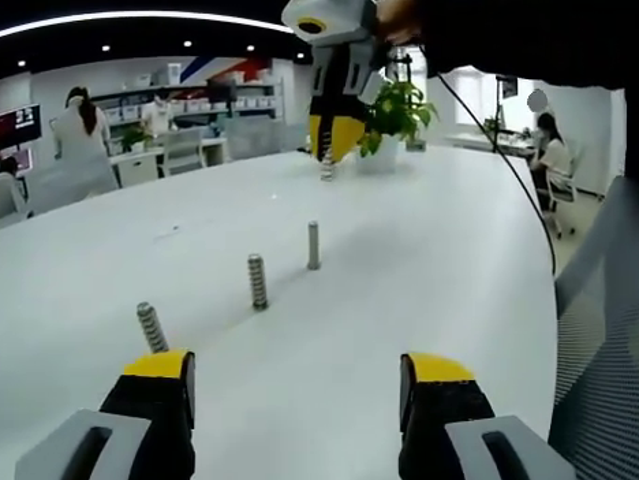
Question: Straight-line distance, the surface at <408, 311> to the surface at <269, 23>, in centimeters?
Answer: 505.3

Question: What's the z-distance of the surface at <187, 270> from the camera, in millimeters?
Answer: 351

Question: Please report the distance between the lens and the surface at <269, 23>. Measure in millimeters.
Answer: 3714

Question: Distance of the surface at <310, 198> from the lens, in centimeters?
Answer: 64.4

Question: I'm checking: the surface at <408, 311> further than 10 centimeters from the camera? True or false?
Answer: true

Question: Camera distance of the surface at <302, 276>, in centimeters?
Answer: 33.9

